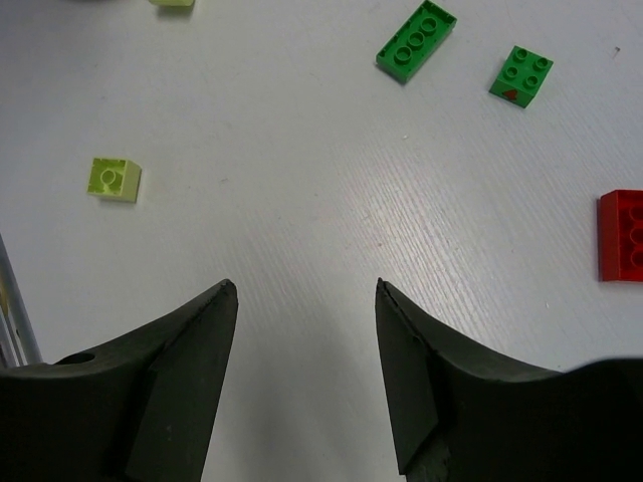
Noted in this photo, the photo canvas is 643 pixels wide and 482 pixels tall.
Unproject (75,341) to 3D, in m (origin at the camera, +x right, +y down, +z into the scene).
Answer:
(-0.205, 0.079, 0.325)

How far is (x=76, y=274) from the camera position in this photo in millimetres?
333

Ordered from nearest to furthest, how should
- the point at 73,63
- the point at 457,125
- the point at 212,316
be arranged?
the point at 212,316
the point at 457,125
the point at 73,63

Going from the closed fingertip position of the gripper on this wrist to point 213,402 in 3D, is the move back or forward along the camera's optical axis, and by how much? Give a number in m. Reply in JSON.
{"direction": "back", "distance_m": 0.031}

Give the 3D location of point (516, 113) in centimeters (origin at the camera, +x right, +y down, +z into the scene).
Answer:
(15.4, -10.5, 30.8)

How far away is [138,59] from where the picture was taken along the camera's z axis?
35.5cm

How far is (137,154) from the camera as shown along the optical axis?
1.122 feet

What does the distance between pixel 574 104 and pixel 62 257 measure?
439 millimetres

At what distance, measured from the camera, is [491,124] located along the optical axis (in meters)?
0.309

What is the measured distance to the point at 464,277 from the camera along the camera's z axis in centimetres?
29.6

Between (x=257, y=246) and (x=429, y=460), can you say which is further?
(x=257, y=246)

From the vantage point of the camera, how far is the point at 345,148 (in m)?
0.321

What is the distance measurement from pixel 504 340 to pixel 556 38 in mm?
244

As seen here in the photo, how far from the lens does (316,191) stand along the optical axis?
31.8 cm

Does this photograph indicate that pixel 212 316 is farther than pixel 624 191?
No

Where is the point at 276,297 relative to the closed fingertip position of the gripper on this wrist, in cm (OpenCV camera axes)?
(-2.9, 2.3, 16.1)

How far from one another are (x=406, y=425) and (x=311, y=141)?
10.38 inches

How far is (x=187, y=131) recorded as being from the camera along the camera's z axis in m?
0.339

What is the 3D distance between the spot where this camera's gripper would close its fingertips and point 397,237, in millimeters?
171

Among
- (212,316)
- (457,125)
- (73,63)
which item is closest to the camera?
(212,316)

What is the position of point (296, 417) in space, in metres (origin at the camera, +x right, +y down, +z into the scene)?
(-0.019, 0.129, 0.296)

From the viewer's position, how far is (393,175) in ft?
1.027

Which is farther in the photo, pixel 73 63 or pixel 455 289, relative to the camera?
pixel 73 63

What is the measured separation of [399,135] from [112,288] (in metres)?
0.269

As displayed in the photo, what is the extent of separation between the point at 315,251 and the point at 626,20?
305 millimetres

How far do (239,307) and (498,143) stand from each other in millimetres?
242

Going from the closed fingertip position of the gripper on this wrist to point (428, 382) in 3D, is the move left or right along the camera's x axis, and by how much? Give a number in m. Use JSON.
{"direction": "right", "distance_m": 0.027}
